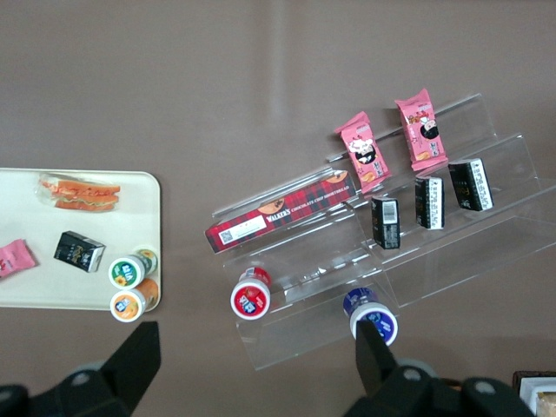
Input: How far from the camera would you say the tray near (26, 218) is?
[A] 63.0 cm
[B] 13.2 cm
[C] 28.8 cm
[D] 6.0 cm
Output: A
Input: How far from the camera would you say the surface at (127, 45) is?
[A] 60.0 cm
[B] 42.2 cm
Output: A
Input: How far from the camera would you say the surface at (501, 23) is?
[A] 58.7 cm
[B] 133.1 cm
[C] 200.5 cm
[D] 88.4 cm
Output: A
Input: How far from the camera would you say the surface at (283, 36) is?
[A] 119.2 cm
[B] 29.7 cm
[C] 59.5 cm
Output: C
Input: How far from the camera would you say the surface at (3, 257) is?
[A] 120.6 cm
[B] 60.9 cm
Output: B
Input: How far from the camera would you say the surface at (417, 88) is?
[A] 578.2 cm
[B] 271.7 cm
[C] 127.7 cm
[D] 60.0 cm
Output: D
